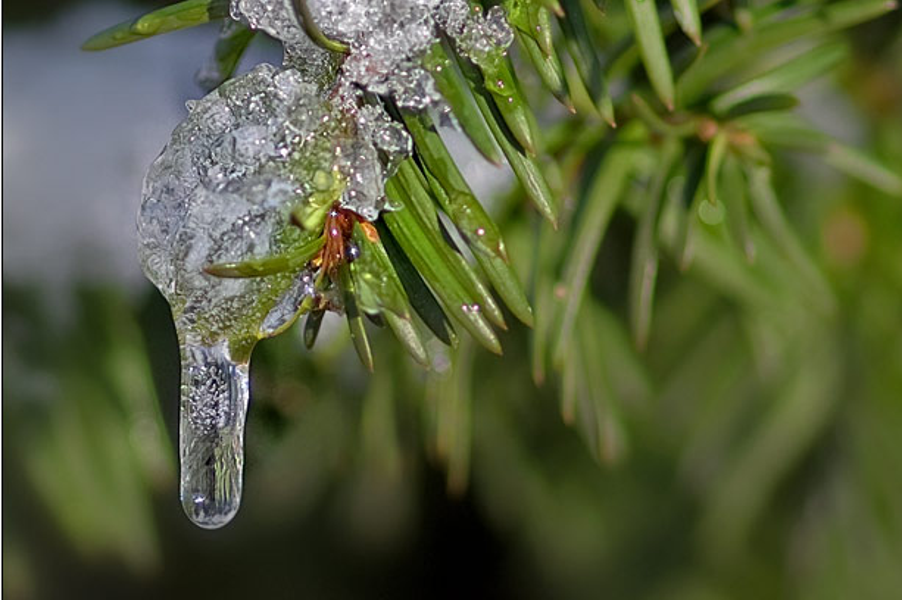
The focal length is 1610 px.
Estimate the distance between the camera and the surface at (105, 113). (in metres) Somewhere near 0.149 metres.
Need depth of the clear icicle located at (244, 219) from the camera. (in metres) Estimated at 0.104 metres.
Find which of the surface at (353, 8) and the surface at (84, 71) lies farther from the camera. The farther one is the surface at (84, 71).
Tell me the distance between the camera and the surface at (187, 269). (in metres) Somewhere near 0.107 metres.
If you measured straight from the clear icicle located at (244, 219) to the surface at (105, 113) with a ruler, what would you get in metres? Roughly 0.052 metres.
